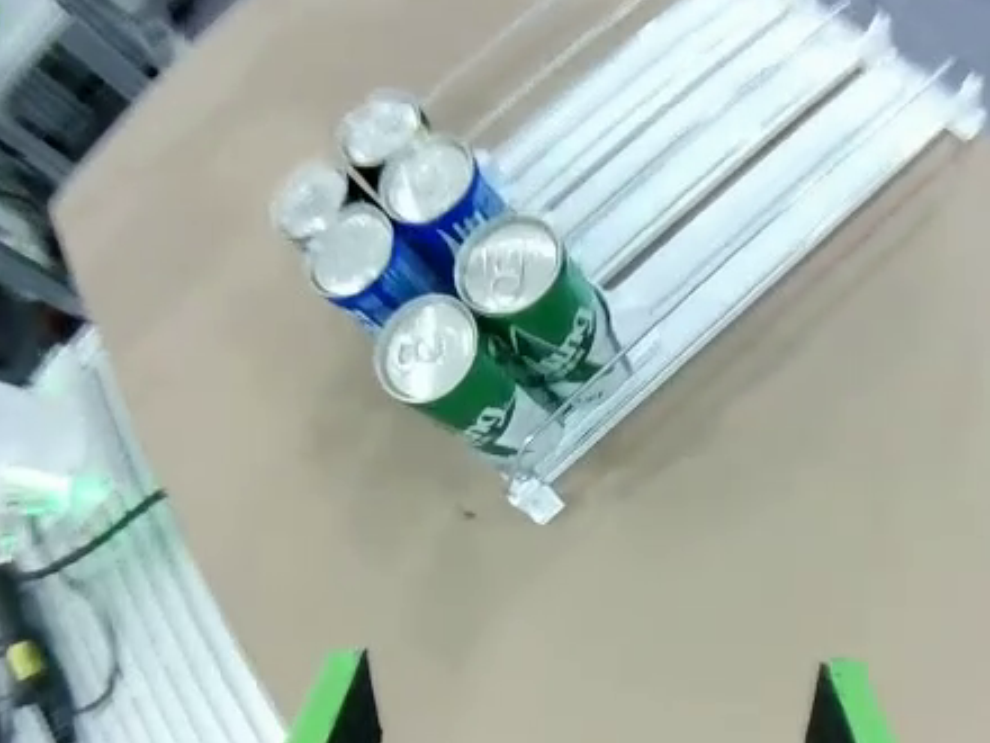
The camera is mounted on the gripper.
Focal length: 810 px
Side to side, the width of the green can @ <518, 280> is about 4.7 centimeters.
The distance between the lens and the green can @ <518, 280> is 35.6 centimeters.
